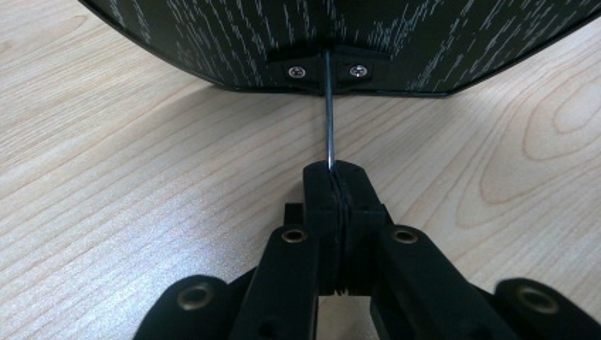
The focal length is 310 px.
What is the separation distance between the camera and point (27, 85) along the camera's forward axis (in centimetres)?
14.9

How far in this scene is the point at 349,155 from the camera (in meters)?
0.124

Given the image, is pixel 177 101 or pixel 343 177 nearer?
pixel 343 177

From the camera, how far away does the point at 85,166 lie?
124mm

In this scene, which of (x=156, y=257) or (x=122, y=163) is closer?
(x=156, y=257)

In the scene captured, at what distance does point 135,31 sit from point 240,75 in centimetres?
4.4

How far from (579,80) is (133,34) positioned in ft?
0.619

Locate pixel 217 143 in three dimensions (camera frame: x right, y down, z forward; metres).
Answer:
(-0.034, -0.011, 0.128)

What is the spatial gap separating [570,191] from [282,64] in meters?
0.112

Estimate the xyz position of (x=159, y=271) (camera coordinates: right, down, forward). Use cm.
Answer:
(-4.6, 3.4, 10.1)

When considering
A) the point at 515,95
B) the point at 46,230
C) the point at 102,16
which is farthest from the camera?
the point at 515,95

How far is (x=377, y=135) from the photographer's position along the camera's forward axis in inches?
5.06

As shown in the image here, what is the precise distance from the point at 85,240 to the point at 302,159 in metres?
0.084

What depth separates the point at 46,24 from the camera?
17.6 centimetres

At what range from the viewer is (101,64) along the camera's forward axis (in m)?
0.157

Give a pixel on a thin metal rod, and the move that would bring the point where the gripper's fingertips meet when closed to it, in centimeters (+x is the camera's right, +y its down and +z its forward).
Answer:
(329,112), offset (-0.1, -2.6, -0.9)

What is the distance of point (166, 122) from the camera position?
0.442 feet

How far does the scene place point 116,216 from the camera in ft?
0.367
